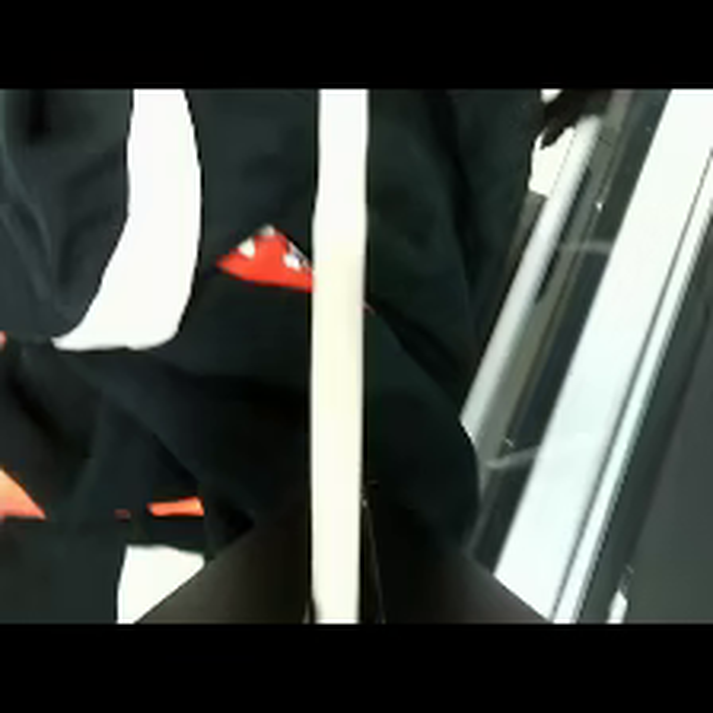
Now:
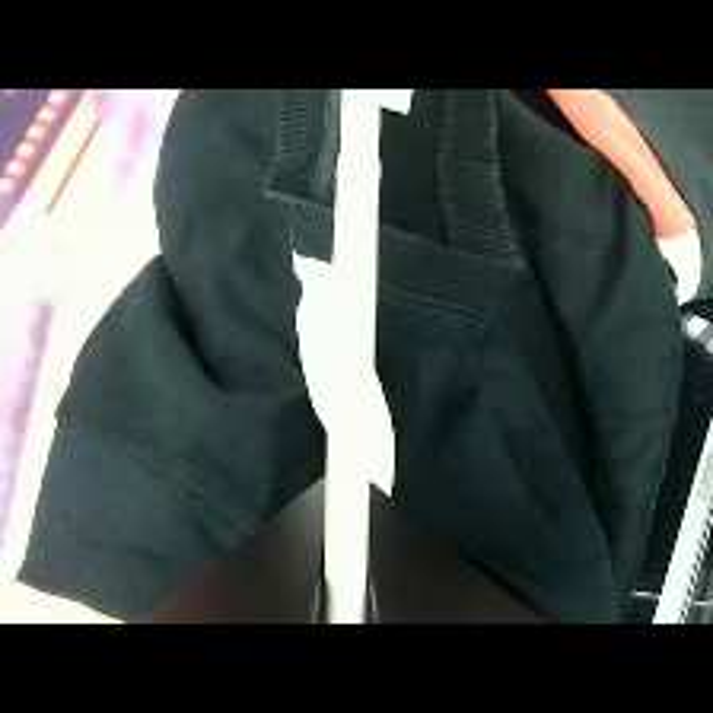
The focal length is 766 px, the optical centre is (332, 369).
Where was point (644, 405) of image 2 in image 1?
[501, 135]
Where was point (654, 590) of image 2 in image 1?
[499, 306]
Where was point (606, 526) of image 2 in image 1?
[462, 237]
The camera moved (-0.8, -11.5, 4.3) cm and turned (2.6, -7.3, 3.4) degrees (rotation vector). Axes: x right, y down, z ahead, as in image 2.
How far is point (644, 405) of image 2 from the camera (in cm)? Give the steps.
Same point in image 1: (501, 135)
Lens distortion: small
Without the rotation = (501, 135) rotated by (-2.6, 7.3, -3.4) degrees = (590, 152)
Parallax in y = 152 - 405 = -253 px
Pixels from centre = 152 - 369 = -217 px
Depth = (focal length · move down - pixels from centre · move ahead) / parallax = (766 · (-11.5) - (-217) · 4.3) / (-253) = (-8809 - (-933.1)) / (-253) = -7875.9 / (-253) = 31.1 cm
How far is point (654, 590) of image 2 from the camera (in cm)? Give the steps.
Same point in image 1: (499, 306)
Lens distortion: small
Without the rotation = (499, 306) rotated by (-2.6, 7.3, -3.4) degrees = (601, 326)
Parallax in y = 326 - 590 = -264 px
Pixels from centre = 326 - 369 = -43 px
Depth = (focal length · move down - pixels from centre · move ahead) / parallax = (766 · (-11.5) - (-43) · 4.3) / (-264) = (-8809 - (-184.9)) / (-264) = -8624.1 / (-264) = 32.7 cm
